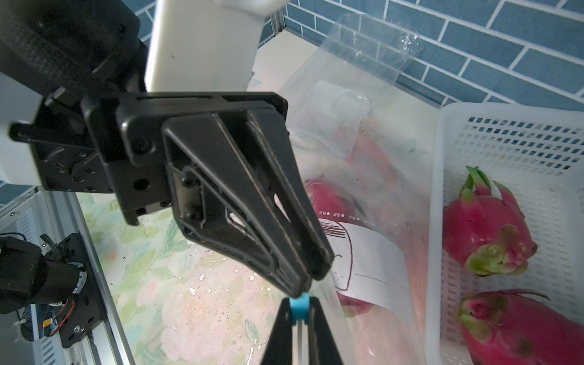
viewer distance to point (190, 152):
83 mm
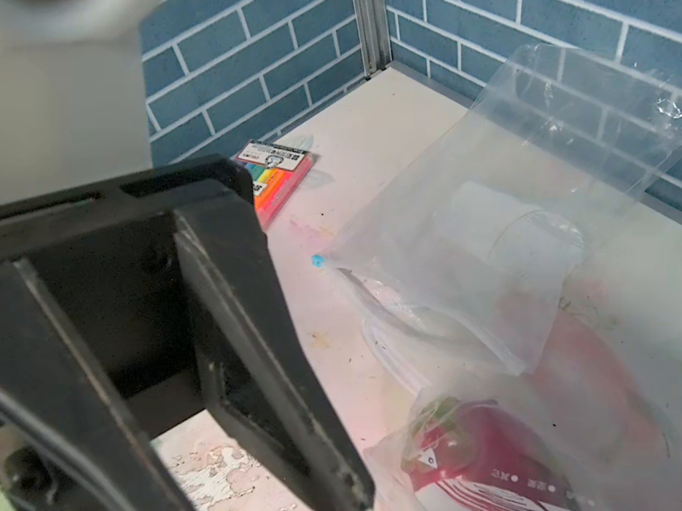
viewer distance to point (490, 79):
633 mm
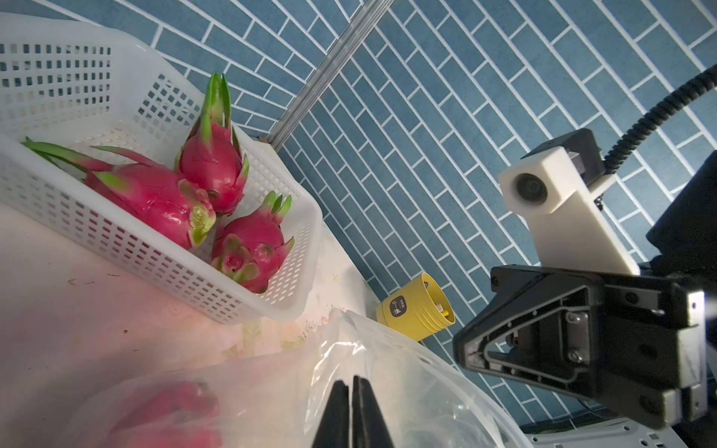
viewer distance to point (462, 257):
607 mm
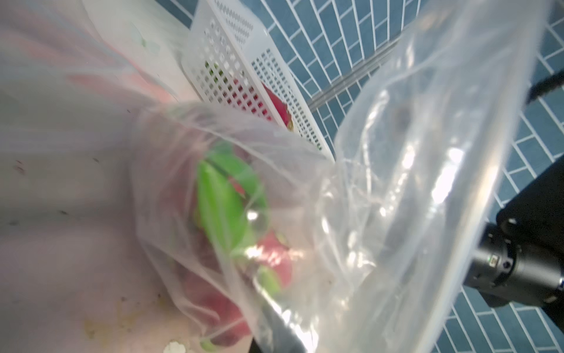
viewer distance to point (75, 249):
132 mm
